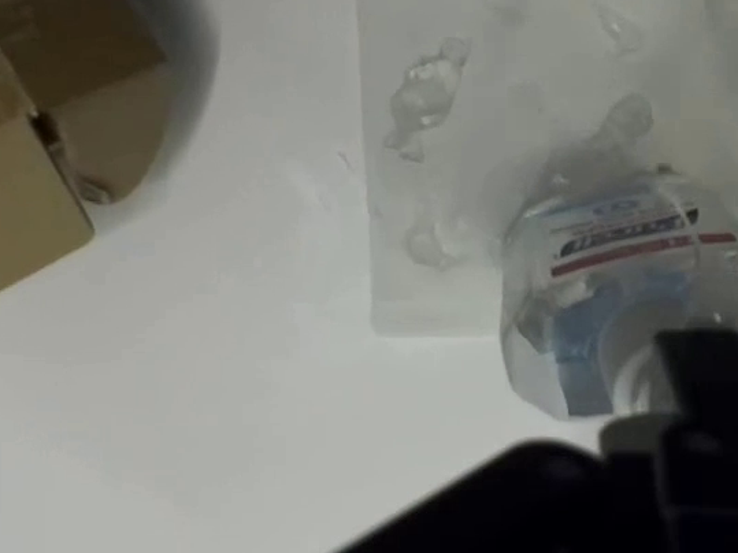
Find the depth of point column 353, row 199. 0.338 m.
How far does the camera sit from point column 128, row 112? 0.296 m.
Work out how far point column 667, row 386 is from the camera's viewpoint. 0.145 m.
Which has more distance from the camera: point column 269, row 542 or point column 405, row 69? Point column 269, row 542.
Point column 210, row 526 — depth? 0.383 m.
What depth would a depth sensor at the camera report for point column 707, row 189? 0.320 m.
